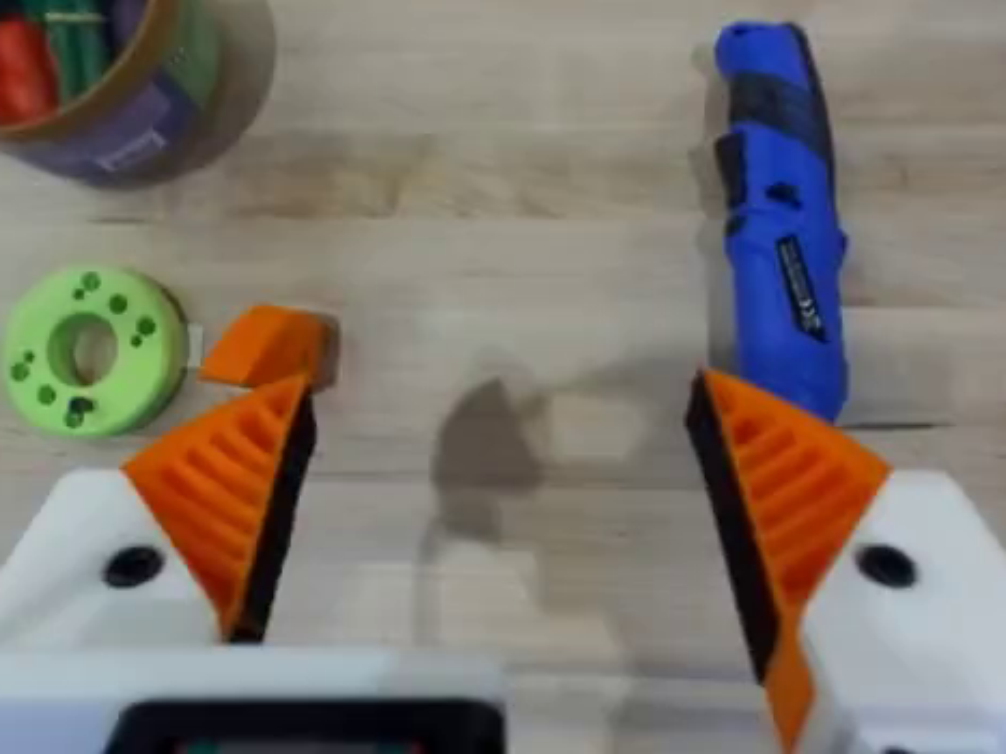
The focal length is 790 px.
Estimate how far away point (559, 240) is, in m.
0.403
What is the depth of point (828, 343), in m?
0.345
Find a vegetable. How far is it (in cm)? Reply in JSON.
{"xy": [18, 72], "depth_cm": 36.8}
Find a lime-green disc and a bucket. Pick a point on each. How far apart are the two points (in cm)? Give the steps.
Lime-green disc: pixel (85, 298), depth ≈ 39.8 cm
Bucket: pixel (100, 143), depth ≈ 35.8 cm
Gap in the image plane ≈ 7.3 cm
Depth gap = 39.8 - 35.8 = 4.0 cm
Distance = sqrt(gap in the image plane^2 + depth gap^2) = sqrt(7.3^2 + 4.0^2) = 8.3 cm
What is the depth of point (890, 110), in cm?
39.8
